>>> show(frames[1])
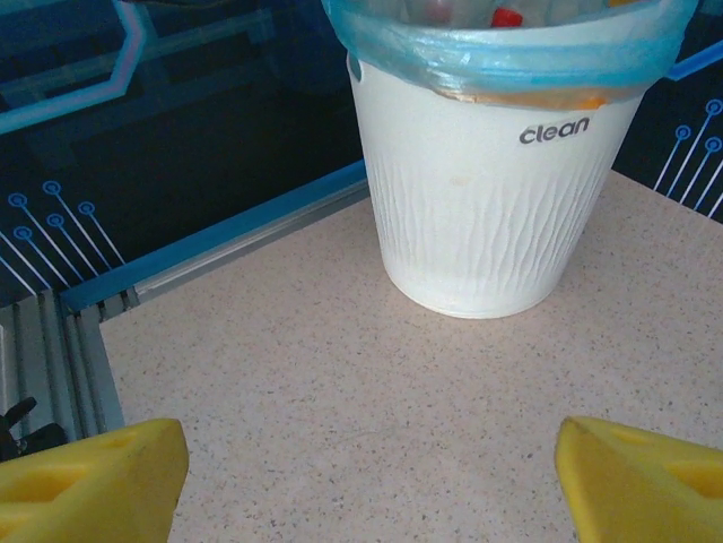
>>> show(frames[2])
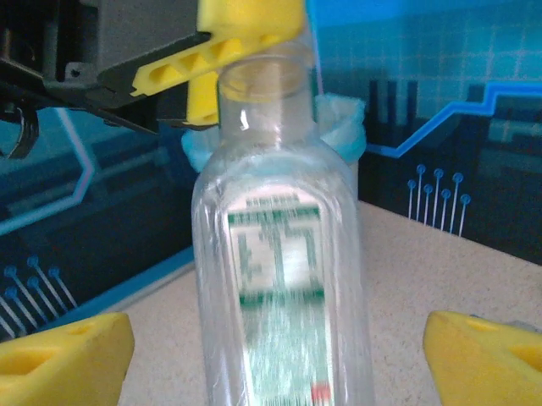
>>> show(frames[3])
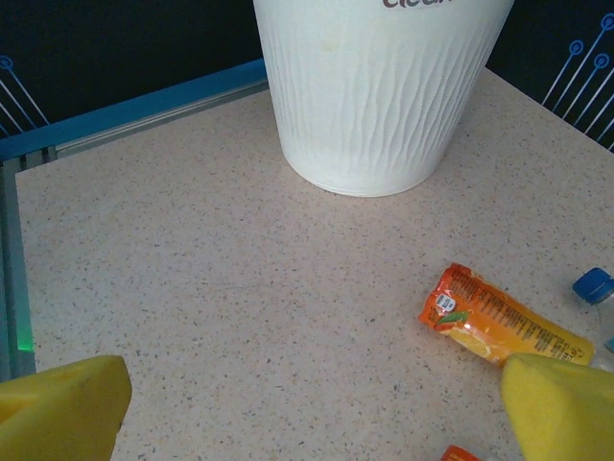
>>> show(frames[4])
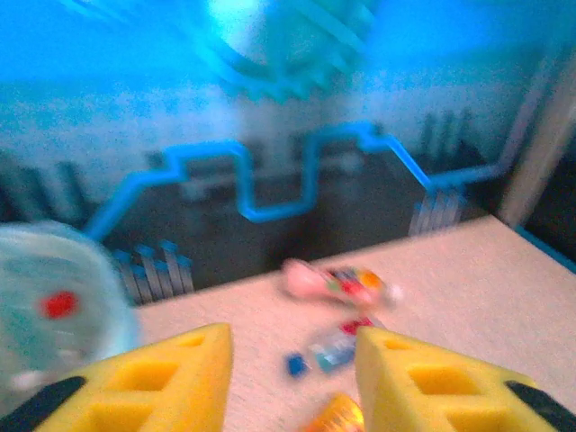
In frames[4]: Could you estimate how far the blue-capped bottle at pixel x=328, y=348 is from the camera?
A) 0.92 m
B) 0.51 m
B
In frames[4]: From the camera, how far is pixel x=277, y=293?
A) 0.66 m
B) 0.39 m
A
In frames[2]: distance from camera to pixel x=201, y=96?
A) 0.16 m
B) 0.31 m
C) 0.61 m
A
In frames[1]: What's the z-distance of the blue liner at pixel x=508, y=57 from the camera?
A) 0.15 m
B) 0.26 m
B
